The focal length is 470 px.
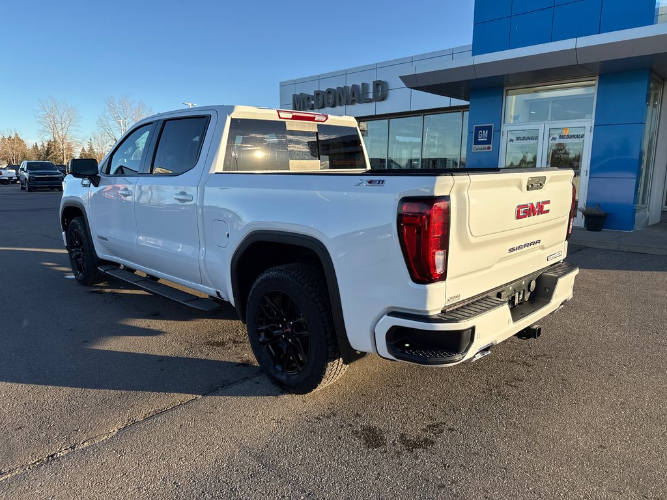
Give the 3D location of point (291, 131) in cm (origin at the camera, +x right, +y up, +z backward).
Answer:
(-40, 112, -447)

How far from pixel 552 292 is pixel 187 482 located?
2648 mm

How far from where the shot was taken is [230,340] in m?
4.32

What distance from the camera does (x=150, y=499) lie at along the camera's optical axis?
2.29 meters

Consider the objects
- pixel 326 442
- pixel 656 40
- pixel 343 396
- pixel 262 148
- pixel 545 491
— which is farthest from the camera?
pixel 656 40

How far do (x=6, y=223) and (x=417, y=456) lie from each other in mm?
13915

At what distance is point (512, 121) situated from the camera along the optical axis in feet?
41.0

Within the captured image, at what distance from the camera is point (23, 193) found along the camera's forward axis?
28.4 metres

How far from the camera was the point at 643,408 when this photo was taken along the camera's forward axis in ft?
10.3

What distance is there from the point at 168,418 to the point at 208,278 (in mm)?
1210

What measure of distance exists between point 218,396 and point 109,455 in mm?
805

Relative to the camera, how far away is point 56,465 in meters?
2.54

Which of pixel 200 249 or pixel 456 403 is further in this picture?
pixel 200 249

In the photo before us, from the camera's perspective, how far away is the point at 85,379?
11.5 ft

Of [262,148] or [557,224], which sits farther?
[262,148]

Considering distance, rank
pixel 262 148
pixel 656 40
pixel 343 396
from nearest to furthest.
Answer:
1. pixel 343 396
2. pixel 262 148
3. pixel 656 40

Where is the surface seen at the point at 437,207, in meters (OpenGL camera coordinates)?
(0.52, 0.21, -2.37)

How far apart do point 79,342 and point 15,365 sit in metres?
0.55

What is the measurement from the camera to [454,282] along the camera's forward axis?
8.39ft

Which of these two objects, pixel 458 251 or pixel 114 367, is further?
pixel 114 367

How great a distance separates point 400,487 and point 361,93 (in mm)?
17462

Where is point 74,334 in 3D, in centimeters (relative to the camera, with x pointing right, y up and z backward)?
(-243, -79, -443)

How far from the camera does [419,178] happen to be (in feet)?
7.91
